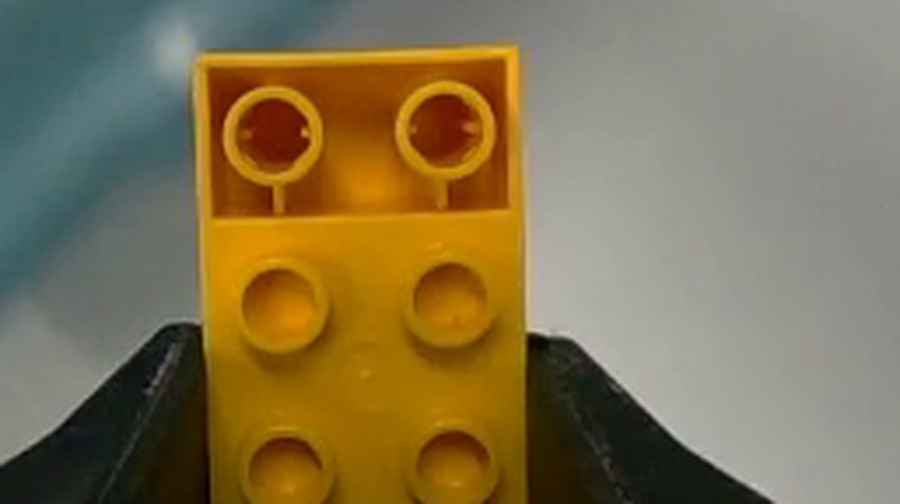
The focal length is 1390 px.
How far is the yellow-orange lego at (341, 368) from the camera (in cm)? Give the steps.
Actual size: about 3.0 cm
Endpoints: (208, 373), (523, 362)
Size in pixels = sqrt((523 - 208)^2 + (373 - 362)^2) = 315 px
Depth = focal length * actual size / size in pixels = 1390 * 3.0 / 315 = 13.2 cm
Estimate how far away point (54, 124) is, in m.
0.216
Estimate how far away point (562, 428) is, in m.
0.114
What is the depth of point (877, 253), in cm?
31.3
